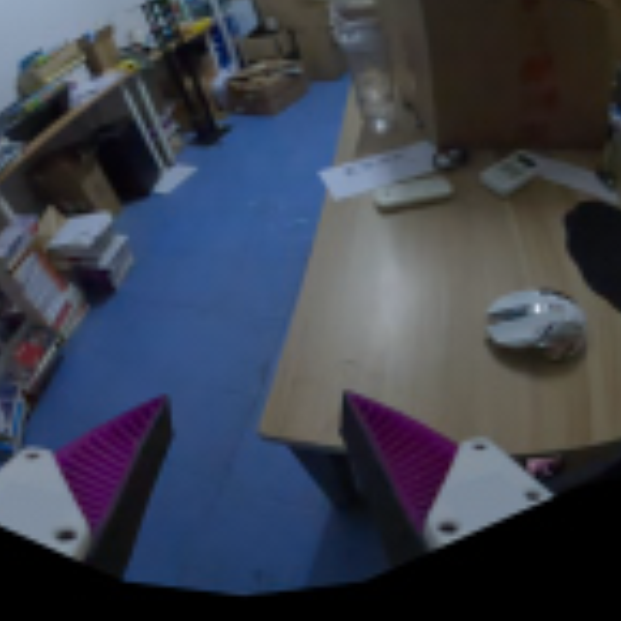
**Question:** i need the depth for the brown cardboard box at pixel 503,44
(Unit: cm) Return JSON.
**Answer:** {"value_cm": 40.8}

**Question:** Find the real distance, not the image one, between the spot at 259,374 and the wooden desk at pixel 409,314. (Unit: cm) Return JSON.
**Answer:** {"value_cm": 86.5}

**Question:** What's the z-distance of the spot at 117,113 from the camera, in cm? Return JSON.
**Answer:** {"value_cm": 213.9}

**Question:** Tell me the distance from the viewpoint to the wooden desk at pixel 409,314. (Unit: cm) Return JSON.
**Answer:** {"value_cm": 40.3}

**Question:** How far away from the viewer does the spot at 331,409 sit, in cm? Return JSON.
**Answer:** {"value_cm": 35.3}

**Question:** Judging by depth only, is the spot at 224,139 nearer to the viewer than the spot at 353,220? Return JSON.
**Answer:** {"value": false}

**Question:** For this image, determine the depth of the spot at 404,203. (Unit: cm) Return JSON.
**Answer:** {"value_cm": 50.3}

